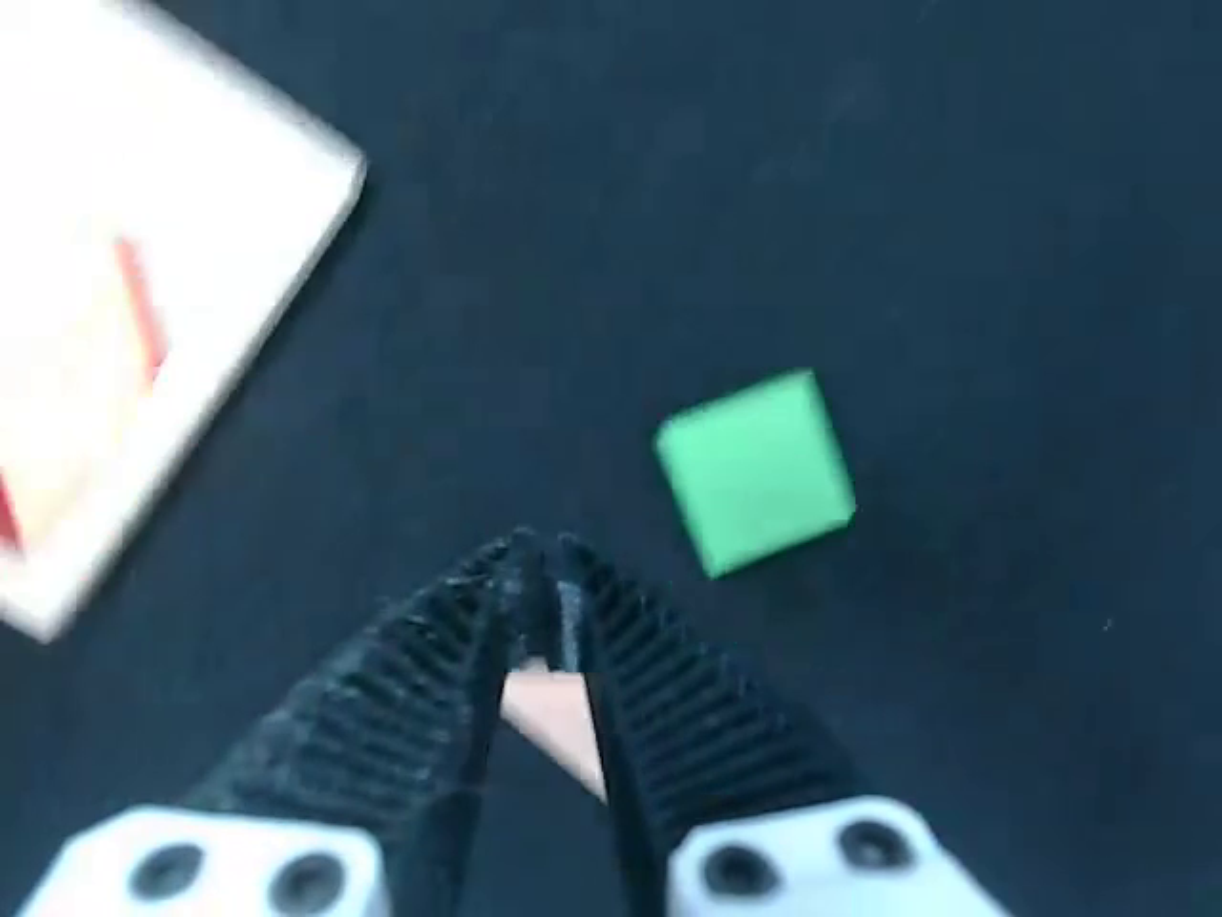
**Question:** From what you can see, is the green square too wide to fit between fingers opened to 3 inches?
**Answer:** No

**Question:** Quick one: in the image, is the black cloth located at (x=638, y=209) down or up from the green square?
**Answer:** Up

